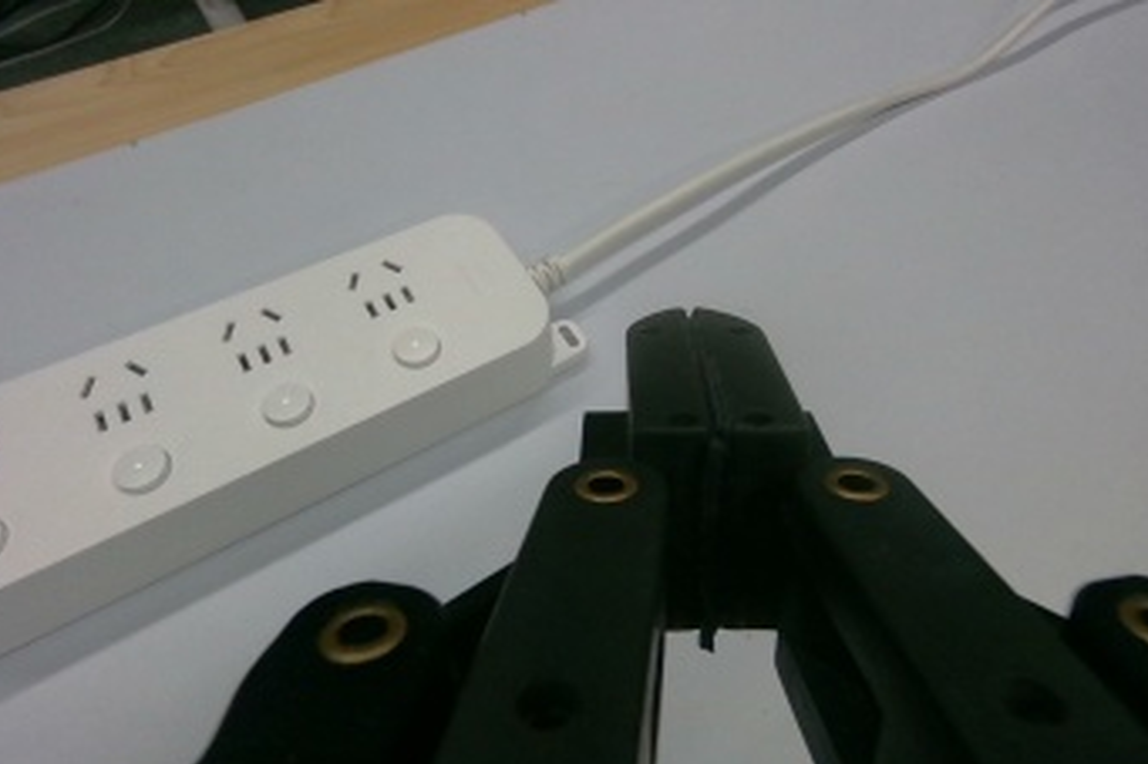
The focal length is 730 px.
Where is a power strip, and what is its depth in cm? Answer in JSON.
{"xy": [153, 445], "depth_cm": 20.7}
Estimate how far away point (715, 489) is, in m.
0.086
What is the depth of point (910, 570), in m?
0.064
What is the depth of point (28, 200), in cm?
29.9
